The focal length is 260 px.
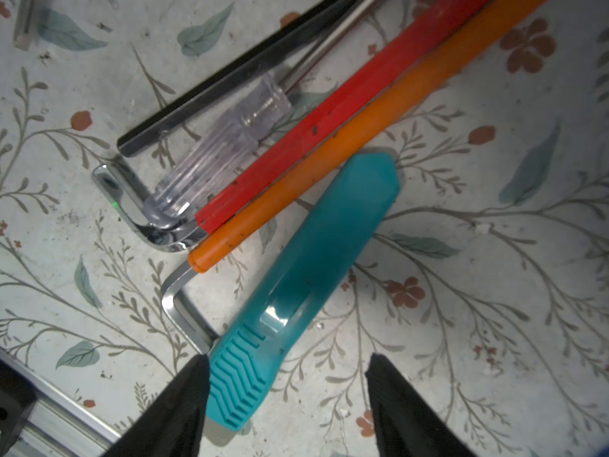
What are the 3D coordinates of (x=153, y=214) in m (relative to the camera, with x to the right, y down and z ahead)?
(-0.065, -0.006, 0.106)

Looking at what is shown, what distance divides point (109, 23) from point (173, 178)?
0.07 meters

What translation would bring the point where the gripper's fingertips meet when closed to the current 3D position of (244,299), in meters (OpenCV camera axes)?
(-0.024, -0.016, 0.032)

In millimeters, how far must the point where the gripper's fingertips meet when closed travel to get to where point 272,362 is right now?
26

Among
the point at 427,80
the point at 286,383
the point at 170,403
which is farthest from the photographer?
the point at 286,383

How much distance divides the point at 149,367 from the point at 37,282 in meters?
0.08

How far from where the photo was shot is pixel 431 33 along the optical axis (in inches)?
3.40

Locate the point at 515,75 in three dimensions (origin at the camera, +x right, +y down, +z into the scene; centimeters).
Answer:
(7.6, -5.2, 9.5)

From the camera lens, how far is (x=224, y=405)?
0.12 m

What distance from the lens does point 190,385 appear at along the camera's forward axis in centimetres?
7.4

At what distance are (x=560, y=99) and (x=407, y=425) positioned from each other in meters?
0.12

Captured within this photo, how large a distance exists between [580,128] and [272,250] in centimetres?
12.5

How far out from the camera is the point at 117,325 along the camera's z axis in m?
0.14

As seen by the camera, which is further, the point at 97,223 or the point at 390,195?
the point at 97,223

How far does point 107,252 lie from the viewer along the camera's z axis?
0.13 meters

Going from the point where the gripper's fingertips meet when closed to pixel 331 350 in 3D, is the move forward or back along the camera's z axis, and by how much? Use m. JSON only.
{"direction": "forward", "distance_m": 0.035}

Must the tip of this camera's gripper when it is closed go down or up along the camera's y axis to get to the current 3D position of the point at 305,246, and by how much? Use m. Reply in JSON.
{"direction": "up", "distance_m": 0.042}

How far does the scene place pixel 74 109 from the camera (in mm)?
108

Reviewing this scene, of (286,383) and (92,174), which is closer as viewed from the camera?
(92,174)

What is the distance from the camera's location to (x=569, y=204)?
106mm

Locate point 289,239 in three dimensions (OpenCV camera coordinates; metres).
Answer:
(-0.007, 0.004, 0.117)

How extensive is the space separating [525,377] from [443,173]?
0.10 metres

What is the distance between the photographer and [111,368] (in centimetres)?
14.5

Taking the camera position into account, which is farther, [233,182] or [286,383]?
[286,383]

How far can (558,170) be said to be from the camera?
4.04 inches

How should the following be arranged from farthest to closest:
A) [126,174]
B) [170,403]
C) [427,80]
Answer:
[126,174]
[427,80]
[170,403]
